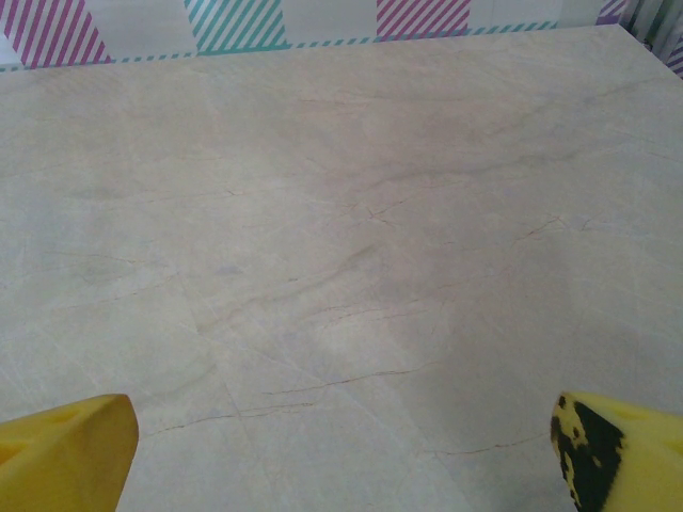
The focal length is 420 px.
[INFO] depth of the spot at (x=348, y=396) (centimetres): 16.8
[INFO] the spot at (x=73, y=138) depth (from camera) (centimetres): 30.3
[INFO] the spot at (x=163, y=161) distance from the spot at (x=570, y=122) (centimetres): 27.3
